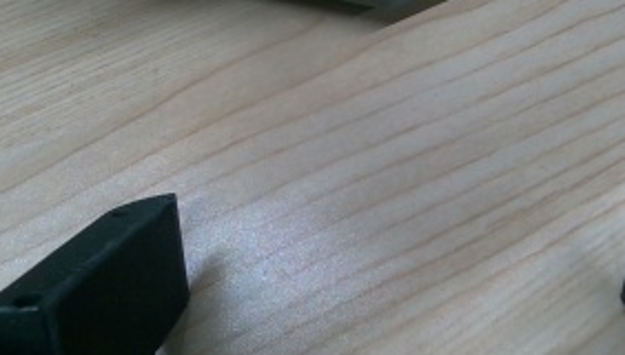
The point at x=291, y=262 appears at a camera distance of 3.9 inches.
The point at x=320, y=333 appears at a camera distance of 3.6 inches.
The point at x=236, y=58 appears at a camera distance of 5.0 inches.
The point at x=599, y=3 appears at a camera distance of 5.1 inches.
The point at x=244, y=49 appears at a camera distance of 5.1 inches.
